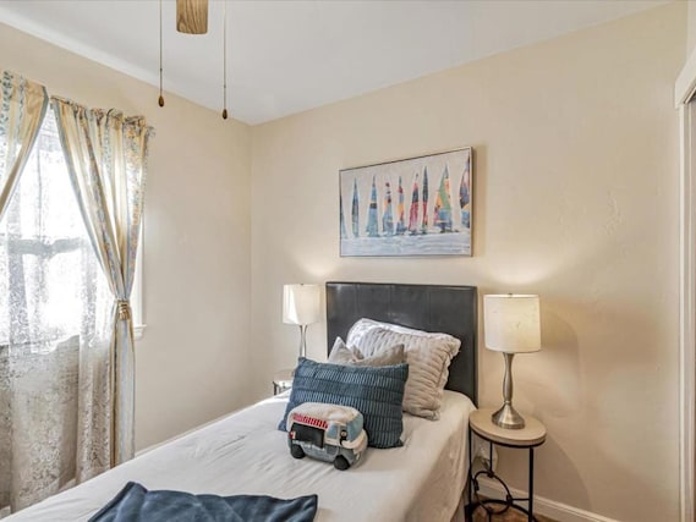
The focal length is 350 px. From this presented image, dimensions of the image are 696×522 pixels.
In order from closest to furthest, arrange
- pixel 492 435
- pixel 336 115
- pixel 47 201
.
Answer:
pixel 492 435 < pixel 47 201 < pixel 336 115

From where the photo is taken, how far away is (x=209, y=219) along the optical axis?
292cm

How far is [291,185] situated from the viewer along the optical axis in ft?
9.76

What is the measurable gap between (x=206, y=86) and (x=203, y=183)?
721mm

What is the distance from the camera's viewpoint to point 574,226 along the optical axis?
183cm

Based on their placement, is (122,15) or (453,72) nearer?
(122,15)

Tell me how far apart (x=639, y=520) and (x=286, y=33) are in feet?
10.2

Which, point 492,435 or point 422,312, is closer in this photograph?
point 492,435

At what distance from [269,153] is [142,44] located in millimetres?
1197

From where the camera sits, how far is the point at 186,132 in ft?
9.05

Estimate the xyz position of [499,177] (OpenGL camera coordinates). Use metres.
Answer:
(0.90, 0.49, -2.04)

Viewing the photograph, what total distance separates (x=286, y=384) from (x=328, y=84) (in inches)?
83.1

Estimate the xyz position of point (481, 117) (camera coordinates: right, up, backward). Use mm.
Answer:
(813, 868, -2105)

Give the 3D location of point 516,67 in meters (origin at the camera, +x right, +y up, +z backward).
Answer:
(0.98, 1.12, -2.00)

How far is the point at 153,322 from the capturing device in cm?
256

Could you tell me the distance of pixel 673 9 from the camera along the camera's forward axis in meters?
1.61

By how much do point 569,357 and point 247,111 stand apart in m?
2.91

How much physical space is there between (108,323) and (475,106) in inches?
103

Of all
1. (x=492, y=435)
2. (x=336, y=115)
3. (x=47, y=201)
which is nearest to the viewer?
(x=492, y=435)

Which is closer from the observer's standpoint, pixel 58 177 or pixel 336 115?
pixel 58 177

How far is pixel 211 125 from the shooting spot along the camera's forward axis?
2932mm

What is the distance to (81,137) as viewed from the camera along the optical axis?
2.11 m

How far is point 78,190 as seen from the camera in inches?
82.7
